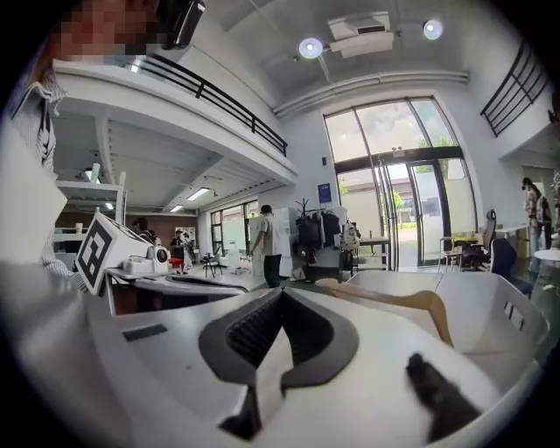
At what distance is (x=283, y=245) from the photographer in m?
3.093

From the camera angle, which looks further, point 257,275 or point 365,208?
point 257,275

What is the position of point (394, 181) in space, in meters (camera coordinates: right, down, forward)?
(2.658, -1.013, 2.548)

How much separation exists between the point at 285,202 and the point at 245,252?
251.6 centimetres

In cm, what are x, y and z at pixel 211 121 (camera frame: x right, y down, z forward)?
(-100.3, -143.5, 144.2)

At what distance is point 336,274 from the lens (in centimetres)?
281.9

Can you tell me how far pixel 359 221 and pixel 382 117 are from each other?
119.43 inches

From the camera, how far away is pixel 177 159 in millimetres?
2070

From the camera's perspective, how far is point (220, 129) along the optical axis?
5.199ft

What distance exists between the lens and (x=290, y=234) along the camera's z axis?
3074mm

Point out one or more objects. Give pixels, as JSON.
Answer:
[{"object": "container", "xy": [494, 324]}, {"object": "hanger", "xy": [394, 302]}]

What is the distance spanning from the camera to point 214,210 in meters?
5.433

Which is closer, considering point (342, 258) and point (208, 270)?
point (342, 258)

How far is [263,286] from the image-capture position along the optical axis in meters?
3.028

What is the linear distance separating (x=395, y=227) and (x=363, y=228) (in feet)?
2.956

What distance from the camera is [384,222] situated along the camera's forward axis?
2612 millimetres

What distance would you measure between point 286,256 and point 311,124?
375.9cm

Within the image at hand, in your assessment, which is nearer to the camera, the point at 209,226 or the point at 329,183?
the point at 329,183
